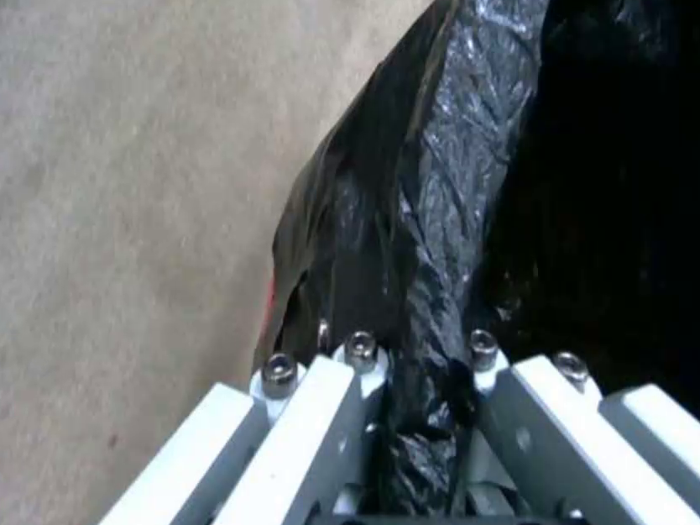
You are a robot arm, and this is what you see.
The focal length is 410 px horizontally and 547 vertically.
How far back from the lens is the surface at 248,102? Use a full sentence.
Measured from the camera, the surface at 248,102 is 48.4 cm away.

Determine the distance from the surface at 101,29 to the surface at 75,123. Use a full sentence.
A string stretched from the surface at 101,29 to the surface at 75,123 would measure 8.9 cm.

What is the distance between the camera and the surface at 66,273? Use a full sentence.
The camera is separated from the surface at 66,273 by 36.6 cm.

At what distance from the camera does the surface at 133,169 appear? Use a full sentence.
In this image, the depth of the surface at 133,169 is roughly 41.0 cm.

